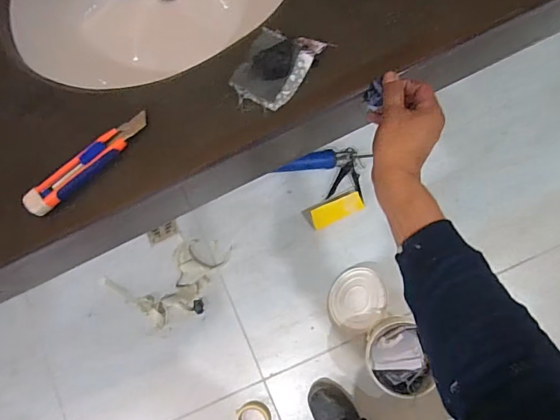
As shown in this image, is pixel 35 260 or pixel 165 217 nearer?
pixel 35 260

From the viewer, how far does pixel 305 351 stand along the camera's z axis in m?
1.275

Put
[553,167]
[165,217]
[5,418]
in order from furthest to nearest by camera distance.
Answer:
[5,418] > [553,167] > [165,217]

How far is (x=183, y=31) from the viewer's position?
2.574 ft

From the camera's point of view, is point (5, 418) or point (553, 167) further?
point (5, 418)

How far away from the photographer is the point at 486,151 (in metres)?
1.243

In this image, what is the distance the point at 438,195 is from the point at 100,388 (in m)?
1.179

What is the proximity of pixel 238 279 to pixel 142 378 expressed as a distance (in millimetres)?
428

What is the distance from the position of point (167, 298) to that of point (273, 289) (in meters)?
0.334

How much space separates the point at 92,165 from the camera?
0.518 m

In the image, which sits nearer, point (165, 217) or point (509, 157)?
point (165, 217)

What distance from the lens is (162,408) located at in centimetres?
130.4

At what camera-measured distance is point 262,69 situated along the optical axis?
0.512 meters

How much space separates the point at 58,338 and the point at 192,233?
1.806ft

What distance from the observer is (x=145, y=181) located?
60.2 cm

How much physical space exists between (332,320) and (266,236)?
0.315 meters

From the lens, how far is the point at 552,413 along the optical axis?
0.288 m

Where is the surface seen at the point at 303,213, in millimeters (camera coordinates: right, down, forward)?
(70, 10, 1299)

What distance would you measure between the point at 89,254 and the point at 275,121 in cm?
39.6

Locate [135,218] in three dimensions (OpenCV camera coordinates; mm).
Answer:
(-231, 14, 692)

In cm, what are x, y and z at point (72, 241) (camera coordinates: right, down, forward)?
(-30.2, 4.6, 62.7)

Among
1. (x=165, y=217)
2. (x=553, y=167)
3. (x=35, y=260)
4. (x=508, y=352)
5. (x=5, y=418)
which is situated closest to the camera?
(x=508, y=352)

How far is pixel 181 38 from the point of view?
78.9 cm
